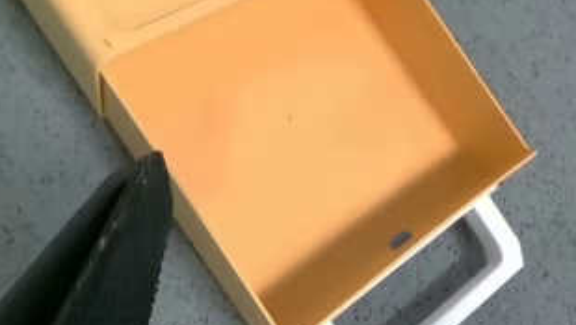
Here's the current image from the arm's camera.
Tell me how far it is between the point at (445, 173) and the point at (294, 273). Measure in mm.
~125 millimeters
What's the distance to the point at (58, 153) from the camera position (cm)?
~35.1 centimeters
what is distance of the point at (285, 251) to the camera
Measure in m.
~0.365 meters
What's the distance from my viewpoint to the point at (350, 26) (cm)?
~41.6 centimeters
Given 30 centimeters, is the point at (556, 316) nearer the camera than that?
Nope
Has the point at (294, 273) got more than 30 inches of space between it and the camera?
Nope
